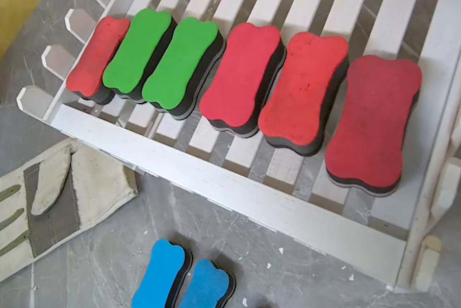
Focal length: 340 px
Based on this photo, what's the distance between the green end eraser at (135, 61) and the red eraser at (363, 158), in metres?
0.180 metres
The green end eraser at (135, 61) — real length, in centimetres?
7.1 centimetres
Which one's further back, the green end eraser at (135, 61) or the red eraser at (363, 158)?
the green end eraser
